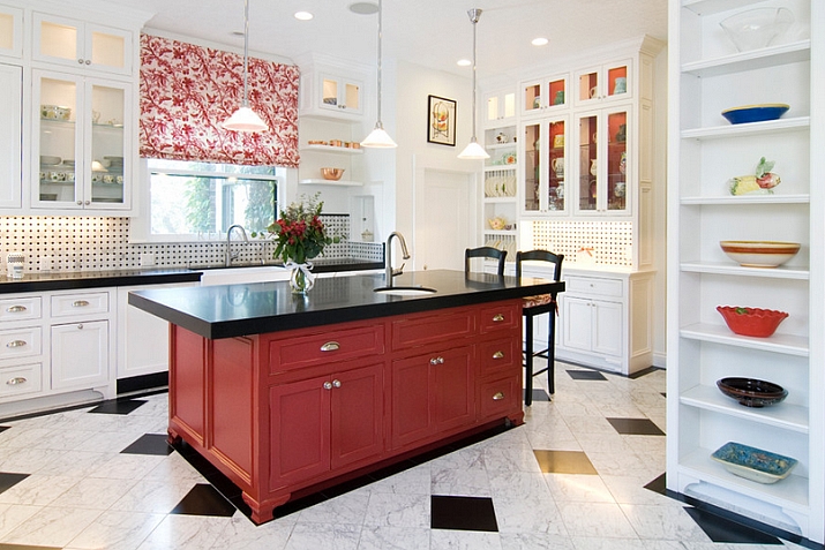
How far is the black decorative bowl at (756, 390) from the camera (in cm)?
243.8
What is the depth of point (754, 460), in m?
2.463
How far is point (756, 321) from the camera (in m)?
2.416
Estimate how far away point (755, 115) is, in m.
2.430
